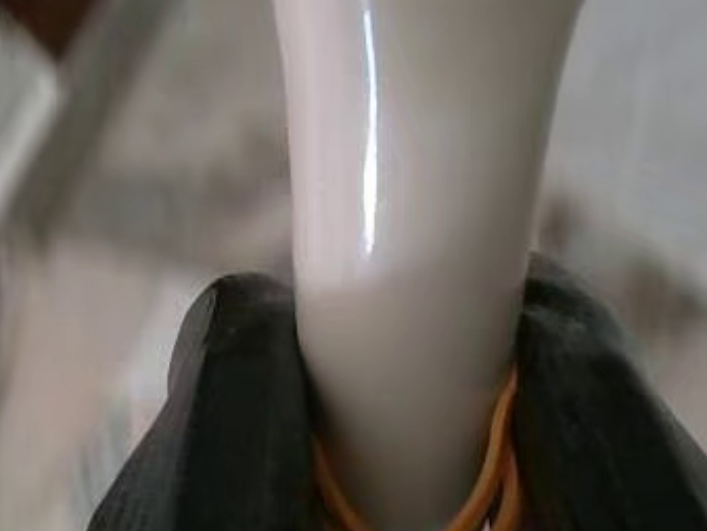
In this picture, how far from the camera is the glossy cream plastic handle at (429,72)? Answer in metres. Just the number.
0.06
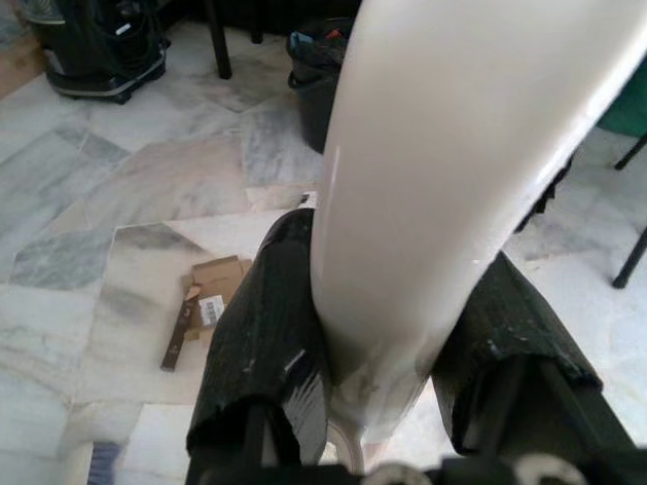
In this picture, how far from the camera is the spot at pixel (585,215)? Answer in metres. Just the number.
1.02
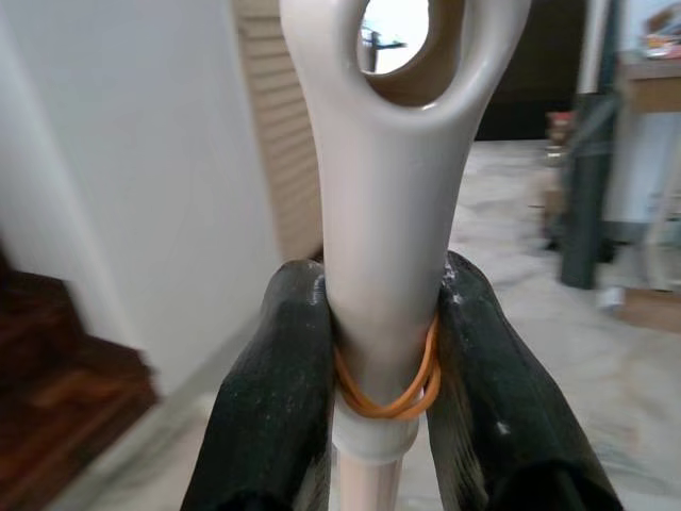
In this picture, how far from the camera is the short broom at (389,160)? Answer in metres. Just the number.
0.06
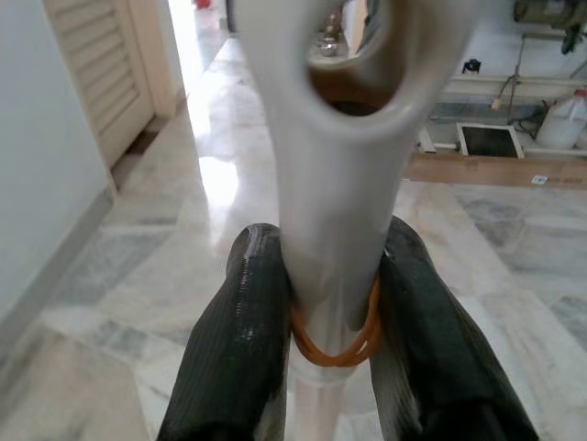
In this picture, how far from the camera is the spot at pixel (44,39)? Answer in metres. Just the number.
0.94
